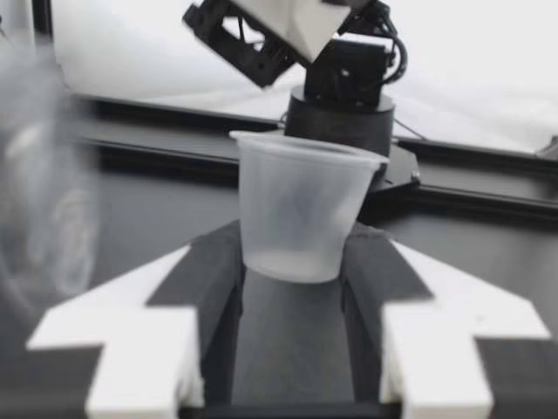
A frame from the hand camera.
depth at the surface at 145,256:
46.5 cm
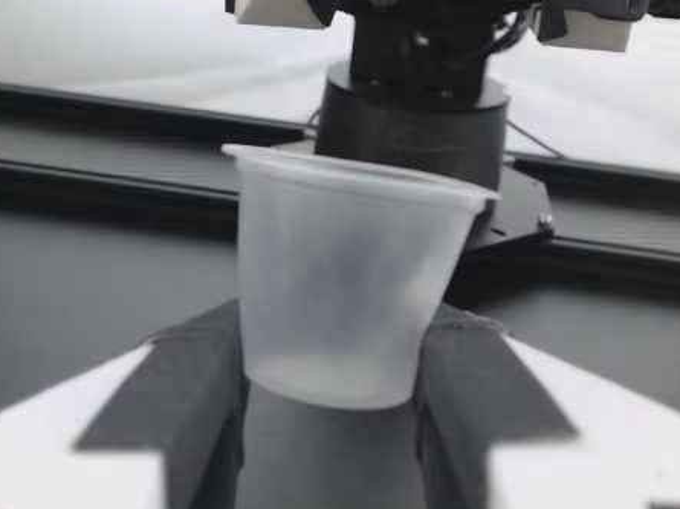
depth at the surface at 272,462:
41.0 cm
